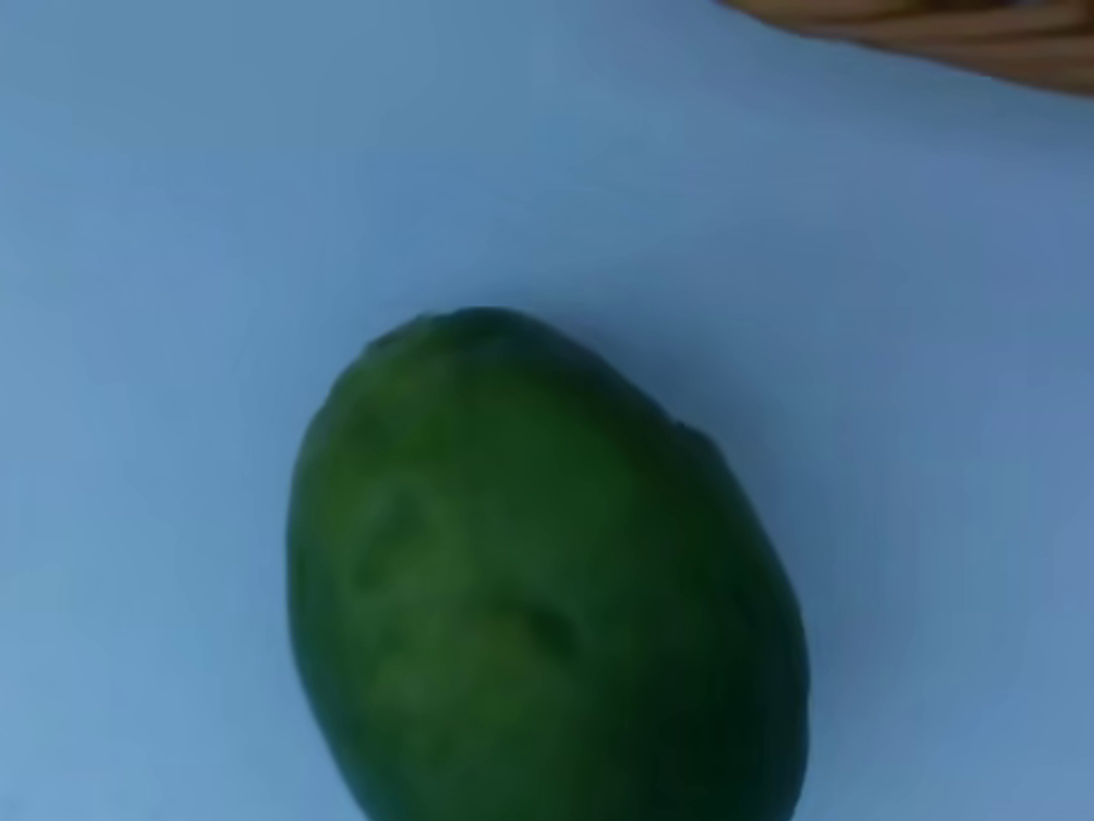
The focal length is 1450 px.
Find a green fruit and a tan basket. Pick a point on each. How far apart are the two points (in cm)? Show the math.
Green fruit: at (551, 657), depth ≈ 16.7 cm
Tan basket: at (1066, 46), depth ≈ 16.9 cm
Offset in the image plane ≈ 9.2 cm
Depth offset = 16.9 - 16.7 = 0.2 cm
Straight-line distance = sqrt(offset in the image plane^2 + depth offset^2) = sqrt(9.2^2 + 0.2^2) = 9.2 cm
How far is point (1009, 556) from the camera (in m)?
0.23
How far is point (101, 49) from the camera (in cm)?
24.1
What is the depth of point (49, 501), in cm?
24.3
